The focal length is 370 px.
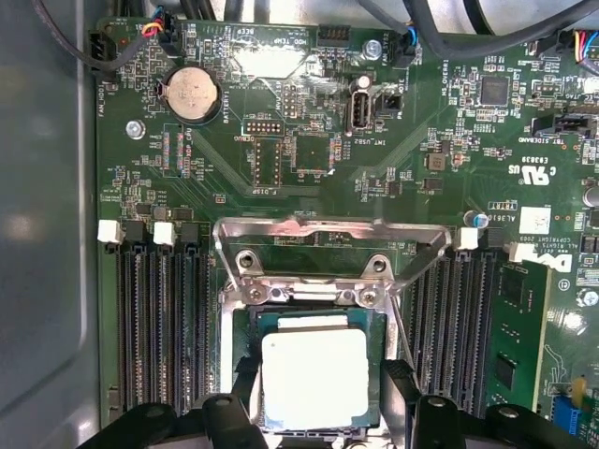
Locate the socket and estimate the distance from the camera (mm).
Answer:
(259,326), 154 mm

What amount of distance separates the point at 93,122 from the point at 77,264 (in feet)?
0.19

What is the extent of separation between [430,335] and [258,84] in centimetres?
12.9

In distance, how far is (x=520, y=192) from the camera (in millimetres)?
157

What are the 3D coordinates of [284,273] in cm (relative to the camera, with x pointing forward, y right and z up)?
(15.7, -0.6, -1.9)

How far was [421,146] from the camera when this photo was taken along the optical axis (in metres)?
0.15

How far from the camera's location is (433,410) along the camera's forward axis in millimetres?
95

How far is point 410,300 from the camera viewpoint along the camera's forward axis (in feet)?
0.52

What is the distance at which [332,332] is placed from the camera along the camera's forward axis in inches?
6.00

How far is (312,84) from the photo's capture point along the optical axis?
0.496ft

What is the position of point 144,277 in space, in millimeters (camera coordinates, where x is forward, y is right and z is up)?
(154, -65, -20)

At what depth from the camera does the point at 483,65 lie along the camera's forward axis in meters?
0.15

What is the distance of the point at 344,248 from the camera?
158 millimetres

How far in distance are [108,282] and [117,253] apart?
0.049ft

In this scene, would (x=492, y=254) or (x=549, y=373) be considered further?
(x=549, y=373)

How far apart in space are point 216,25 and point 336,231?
0.10 meters
